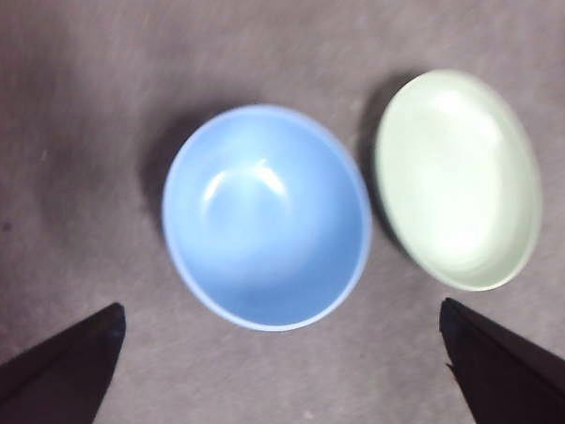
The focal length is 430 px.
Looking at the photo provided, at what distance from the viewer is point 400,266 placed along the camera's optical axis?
0.366 meters

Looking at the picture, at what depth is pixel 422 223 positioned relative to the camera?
377 millimetres

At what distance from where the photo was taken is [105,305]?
0.852 ft

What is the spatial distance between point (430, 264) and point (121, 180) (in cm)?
24.9

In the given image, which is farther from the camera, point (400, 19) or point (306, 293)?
point (400, 19)

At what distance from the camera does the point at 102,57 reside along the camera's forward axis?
0.925 ft

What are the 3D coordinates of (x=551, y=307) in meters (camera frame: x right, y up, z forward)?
(0.281, -0.100, 0.448)

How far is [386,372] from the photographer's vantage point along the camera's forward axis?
0.342 m

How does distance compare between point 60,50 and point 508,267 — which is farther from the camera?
point 508,267

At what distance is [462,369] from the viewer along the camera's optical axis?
0.353 ft

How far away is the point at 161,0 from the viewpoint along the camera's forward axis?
30.8 cm

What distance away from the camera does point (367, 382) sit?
1.092 ft

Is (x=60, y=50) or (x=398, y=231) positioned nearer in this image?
(x=60, y=50)

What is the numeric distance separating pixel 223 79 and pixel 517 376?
28.3 cm

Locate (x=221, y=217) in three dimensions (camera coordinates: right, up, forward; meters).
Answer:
(-0.042, -0.004, 0.294)

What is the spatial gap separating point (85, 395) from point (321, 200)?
0.227 meters

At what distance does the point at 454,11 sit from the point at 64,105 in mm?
398

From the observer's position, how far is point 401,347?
35.2 cm

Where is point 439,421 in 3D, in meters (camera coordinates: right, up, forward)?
(0.131, -0.175, 0.358)

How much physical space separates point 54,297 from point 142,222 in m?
0.066

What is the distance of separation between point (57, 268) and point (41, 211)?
3.5cm

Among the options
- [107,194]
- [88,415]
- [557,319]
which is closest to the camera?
[88,415]

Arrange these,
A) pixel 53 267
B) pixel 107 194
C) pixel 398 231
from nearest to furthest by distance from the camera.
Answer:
pixel 53 267, pixel 107 194, pixel 398 231
